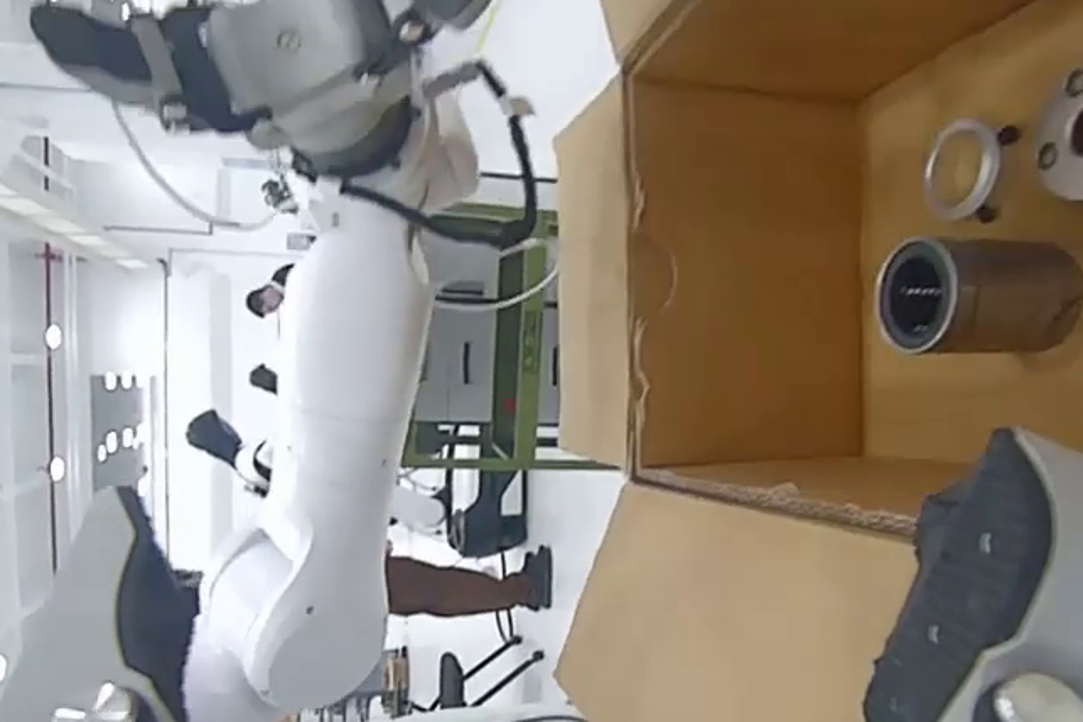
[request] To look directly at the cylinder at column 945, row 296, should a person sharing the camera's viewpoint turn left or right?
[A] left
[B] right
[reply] B
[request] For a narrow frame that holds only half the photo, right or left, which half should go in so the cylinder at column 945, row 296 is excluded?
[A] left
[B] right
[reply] A
